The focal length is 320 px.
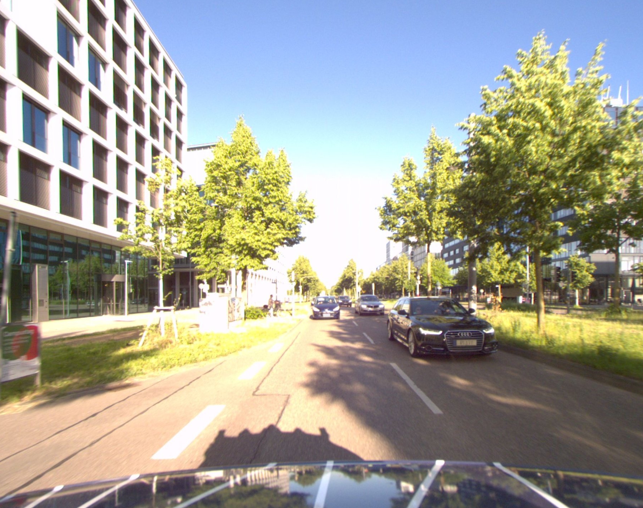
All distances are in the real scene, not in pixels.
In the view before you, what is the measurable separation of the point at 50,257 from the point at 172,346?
2059 centimetres

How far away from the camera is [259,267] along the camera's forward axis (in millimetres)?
16701

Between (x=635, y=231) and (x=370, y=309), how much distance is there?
1607cm

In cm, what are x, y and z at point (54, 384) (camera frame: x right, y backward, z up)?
(-523, -623, -257)

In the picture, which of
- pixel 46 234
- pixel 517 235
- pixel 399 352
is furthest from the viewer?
pixel 46 234

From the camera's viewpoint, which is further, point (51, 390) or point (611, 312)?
point (611, 312)

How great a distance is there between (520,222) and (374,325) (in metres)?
9.41

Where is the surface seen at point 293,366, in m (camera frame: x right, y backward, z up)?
(-0.65, -7.45, -2.68)

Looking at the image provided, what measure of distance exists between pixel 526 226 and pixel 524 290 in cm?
4433

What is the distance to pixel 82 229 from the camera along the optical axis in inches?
944

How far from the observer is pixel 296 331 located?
47.7ft

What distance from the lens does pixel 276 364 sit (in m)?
7.74

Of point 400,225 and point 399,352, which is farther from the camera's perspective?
point 400,225

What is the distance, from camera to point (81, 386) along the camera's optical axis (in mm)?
6031

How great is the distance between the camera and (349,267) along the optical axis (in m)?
73.7

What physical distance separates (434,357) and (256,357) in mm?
4771

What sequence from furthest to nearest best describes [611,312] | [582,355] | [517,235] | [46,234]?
1. [46,234]
2. [611,312]
3. [517,235]
4. [582,355]

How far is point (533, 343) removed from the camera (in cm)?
797

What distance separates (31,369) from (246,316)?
13.2 metres

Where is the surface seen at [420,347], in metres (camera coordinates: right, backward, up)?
(2.48, -7.78, -2.34)

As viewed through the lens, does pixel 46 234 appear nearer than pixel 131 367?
No

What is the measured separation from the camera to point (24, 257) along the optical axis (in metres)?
21.9

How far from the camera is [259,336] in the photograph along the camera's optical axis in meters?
11.9
